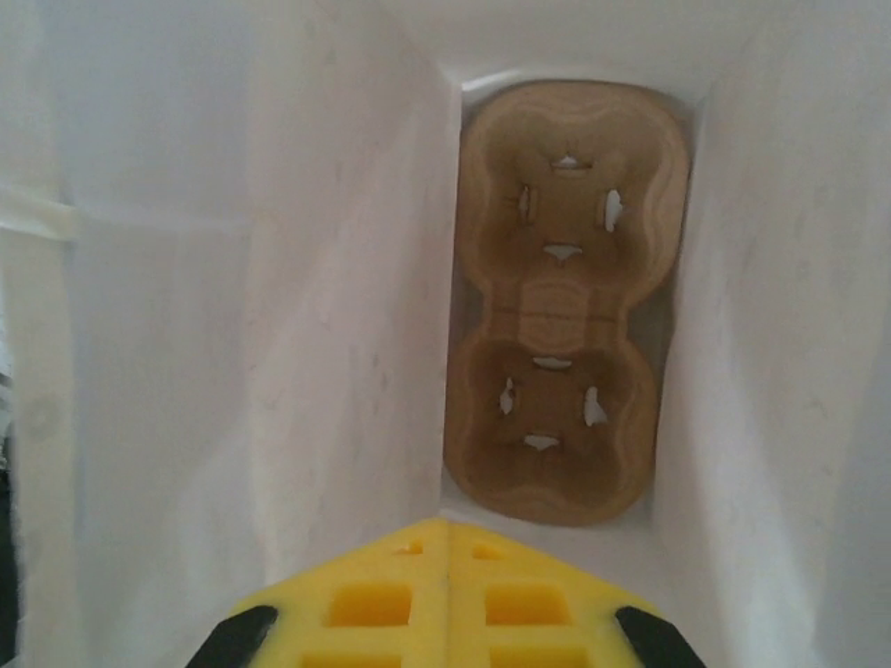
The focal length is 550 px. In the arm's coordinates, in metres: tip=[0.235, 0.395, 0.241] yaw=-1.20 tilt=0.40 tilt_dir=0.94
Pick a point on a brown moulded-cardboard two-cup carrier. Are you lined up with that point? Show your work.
Brown moulded-cardboard two-cup carrier: pixel (556, 306)
Where the gripper would land: (536, 357)
Offset right in the image ≈ 0.011 m
Offset up in the image ≈ 0.029 m
Image right, in the arm's axes = (cos(yaw), sin(yaw)) = (cos(-1.20), sin(-1.20)) = (0.362, -0.932)
Image up, in the arm's axes = (-sin(yaw), cos(yaw)) = (0.932, 0.362)
Move = offset right × image right + offset up × image up = 0.011 × (0.362, -0.932) + 0.029 × (0.932, 0.362) = (0.031, 0.000) m
Goal = tip + move = (0.235, 0.395) + (0.031, 0.000) = (0.266, 0.395) m
Length of the move = √(0.031² + 0.000²) = 0.031 m
Lined up (within 0.02 m)? 0.031 ≥ 0.02, so no
